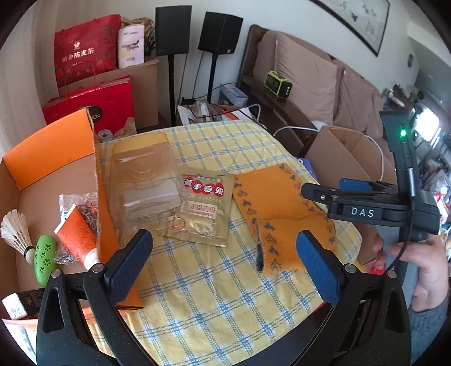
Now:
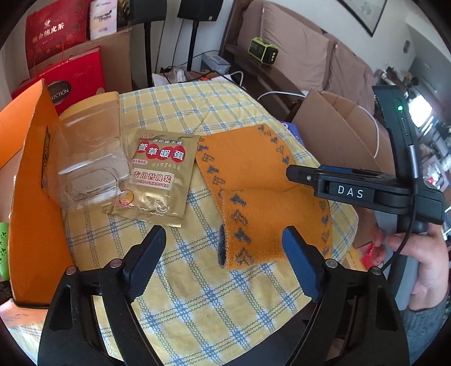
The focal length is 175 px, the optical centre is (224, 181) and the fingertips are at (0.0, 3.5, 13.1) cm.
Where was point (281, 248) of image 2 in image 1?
[299, 259]
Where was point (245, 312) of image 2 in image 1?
[271, 310]
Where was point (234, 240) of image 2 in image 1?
[268, 253]
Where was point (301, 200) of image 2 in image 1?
[313, 226]
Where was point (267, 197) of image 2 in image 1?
[289, 224]
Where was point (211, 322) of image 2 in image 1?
[246, 317]
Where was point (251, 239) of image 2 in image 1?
[279, 253]
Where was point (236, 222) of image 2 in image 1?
[268, 242]
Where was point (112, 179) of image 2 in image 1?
[166, 208]
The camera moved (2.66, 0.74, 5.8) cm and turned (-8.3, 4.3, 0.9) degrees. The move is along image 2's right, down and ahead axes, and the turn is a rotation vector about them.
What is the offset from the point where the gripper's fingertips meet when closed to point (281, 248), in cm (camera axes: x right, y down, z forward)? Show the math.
Match in image 1: (299, 259)
Lens distortion: too large to triangulate
Depth ≈ 12.8 cm
Right of the camera ≈ 4.6 cm
Down from the camera ≈ 5.4 cm
Offset = (right, down, depth) - fingertips = (4.6, 5.4, 12.8) - (0.0, 3.5, 13.1) = (4.6, 1.9, -0.3) cm
Between the fingers? maybe
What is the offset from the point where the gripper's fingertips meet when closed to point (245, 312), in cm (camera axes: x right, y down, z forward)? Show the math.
Match in image 1: (271, 310)
Lens distortion: too large to triangulate
Depth ≈ 12.3 cm
Right of the camera ≈ 1.9 cm
Down from the camera ≈ 11.8 cm
Offset = (right, down, depth) - fingertips = (1.9, 11.8, 12.3) - (0.0, 3.5, 13.1) = (1.9, 8.3, -0.8) cm
Between the fingers? no
